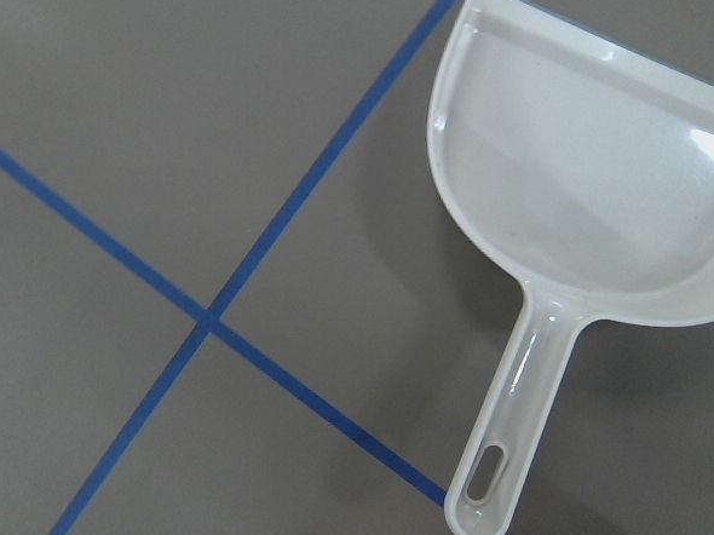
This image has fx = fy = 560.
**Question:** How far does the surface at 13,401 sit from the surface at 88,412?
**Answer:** 4.8cm

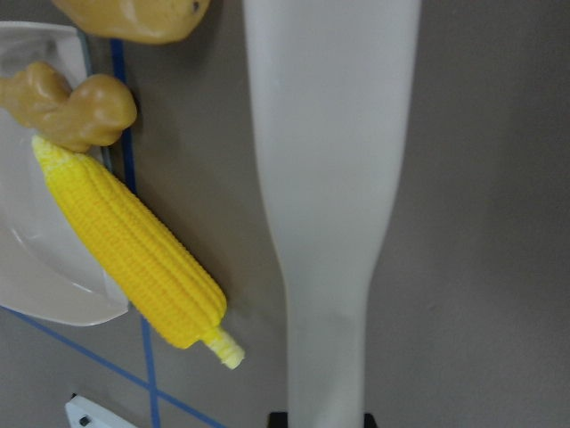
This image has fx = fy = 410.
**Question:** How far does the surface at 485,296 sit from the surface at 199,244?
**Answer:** 18.5cm

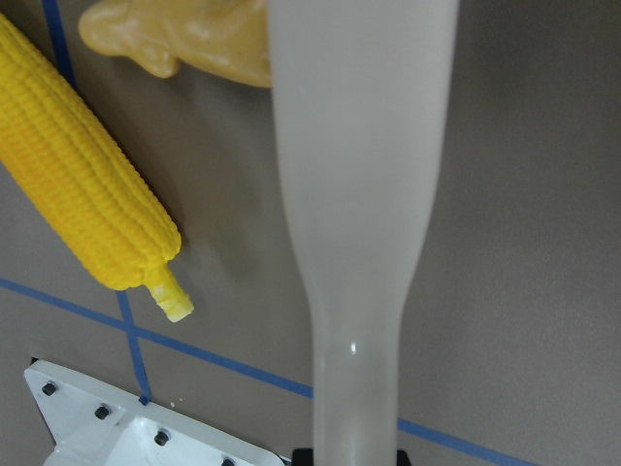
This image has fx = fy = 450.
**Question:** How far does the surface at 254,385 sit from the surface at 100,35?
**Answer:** 22.5cm

